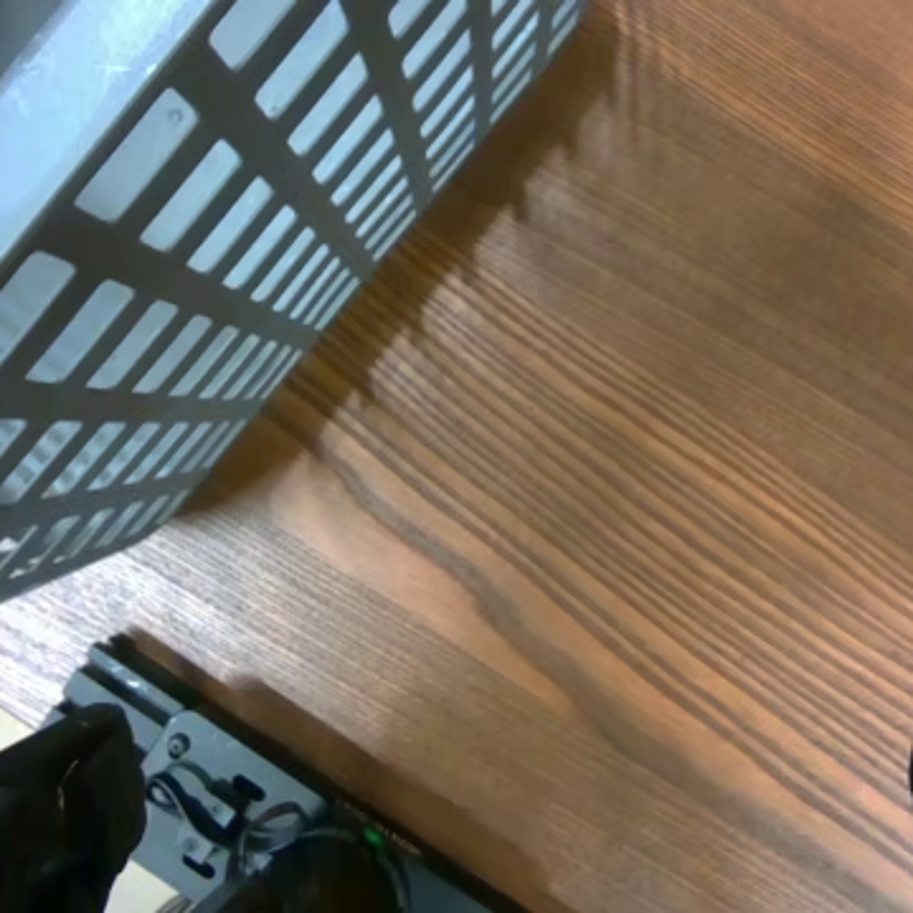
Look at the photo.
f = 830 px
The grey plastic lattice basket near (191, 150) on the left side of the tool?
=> yes
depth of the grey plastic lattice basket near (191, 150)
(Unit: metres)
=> 0.155
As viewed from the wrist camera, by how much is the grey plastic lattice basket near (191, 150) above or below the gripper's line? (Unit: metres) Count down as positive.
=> -0.056
